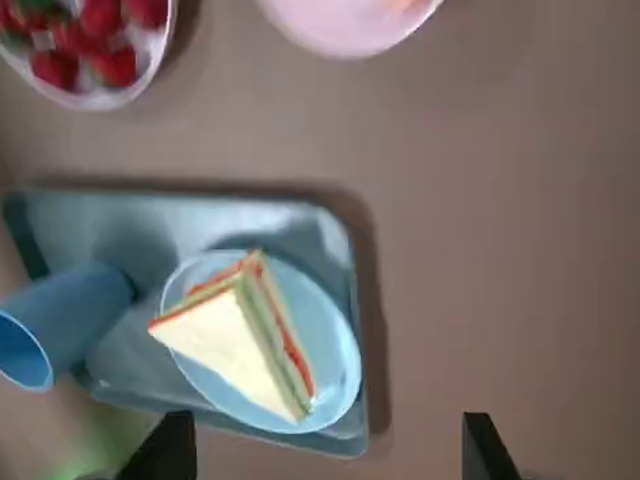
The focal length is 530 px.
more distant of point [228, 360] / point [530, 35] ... point [228, 360]
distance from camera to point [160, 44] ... 0.364 m
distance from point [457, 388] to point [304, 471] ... 0.212 m
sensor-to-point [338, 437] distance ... 0.482 m
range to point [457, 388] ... 0.416 m
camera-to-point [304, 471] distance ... 0.539 m
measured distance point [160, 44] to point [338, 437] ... 0.359 m
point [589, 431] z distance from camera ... 0.385 m
